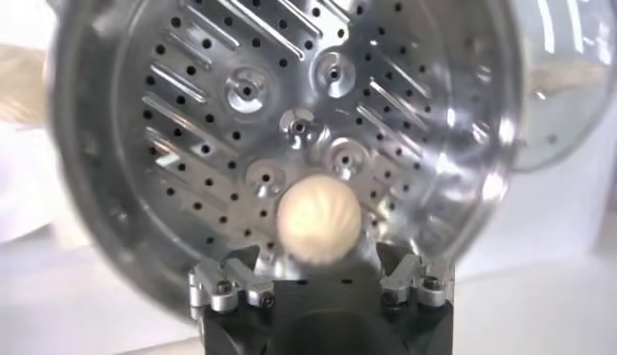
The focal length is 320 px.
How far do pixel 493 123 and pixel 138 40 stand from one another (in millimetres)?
264

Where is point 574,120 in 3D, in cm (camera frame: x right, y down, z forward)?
(40.9, -9.8, 48.8)

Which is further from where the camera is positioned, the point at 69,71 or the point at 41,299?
the point at 41,299

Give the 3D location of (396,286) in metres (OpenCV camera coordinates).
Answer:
(0.042, 0.050, 0.155)

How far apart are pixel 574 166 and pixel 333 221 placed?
50.6 centimetres

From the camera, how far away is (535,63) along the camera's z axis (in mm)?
457

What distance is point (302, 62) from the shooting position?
252mm

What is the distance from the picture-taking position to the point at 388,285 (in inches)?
6.17

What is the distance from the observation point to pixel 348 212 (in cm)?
26.3

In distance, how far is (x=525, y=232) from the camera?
0.549m

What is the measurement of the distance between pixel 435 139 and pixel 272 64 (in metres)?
0.161

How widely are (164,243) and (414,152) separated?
9.14 inches

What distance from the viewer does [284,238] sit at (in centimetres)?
26.7

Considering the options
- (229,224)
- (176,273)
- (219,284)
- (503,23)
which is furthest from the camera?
(229,224)

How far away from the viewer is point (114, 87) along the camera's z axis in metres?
0.220

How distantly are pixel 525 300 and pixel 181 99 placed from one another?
682 mm

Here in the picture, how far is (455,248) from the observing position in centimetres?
25.6

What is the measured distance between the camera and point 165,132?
0.246 meters

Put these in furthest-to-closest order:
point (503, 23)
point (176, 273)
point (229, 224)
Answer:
point (229, 224), point (176, 273), point (503, 23)

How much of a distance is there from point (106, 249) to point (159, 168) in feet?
0.260

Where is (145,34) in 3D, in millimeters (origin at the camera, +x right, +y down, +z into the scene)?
(-115, -104, 219)

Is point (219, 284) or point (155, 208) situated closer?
point (219, 284)

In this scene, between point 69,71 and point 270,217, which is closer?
point 69,71
